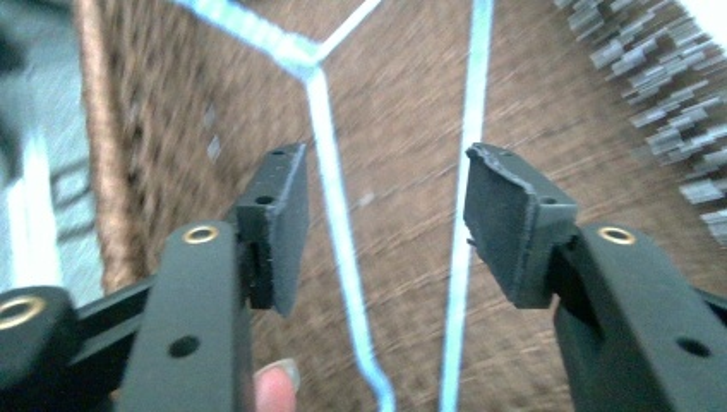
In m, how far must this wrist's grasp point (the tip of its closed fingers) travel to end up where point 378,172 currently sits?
0.111

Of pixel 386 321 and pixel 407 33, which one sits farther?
pixel 407 33

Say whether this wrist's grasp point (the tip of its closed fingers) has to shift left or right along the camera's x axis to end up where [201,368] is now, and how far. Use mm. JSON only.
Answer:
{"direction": "left", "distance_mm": 26}

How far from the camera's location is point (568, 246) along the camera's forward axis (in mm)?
83

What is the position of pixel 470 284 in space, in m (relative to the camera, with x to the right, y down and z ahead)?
(0.057, 0.041, 0.197)

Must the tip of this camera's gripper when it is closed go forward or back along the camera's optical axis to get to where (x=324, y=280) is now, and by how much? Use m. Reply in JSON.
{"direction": "forward", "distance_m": 0.092}

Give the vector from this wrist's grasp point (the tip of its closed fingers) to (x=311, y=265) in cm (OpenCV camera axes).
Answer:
(-3.3, 3.7, 9.5)

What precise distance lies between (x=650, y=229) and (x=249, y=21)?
27.8 centimetres

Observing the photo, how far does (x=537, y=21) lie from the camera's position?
0.814ft

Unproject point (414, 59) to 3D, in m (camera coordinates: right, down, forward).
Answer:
(0.033, -0.095, 0.241)

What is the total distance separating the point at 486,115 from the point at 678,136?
0.104 meters

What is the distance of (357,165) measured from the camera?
21.9 cm

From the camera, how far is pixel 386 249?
203 millimetres

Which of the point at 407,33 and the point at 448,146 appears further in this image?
the point at 407,33

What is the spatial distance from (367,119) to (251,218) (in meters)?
0.162

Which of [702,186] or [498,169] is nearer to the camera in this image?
[498,169]

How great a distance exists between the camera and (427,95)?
233 millimetres

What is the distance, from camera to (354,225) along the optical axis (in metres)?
0.208

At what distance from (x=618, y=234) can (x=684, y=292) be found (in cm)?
1.8

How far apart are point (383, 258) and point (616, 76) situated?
18.6 centimetres

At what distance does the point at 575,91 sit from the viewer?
231 mm

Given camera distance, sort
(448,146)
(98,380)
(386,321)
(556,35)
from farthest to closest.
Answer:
1. (556,35)
2. (448,146)
3. (386,321)
4. (98,380)

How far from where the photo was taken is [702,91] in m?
0.187

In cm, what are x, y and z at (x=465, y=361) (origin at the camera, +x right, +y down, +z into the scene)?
(5.1, 7.7, 18.5)

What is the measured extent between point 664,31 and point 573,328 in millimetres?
204

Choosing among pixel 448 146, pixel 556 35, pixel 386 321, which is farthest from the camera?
pixel 556 35

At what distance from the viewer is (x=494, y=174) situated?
9.8cm
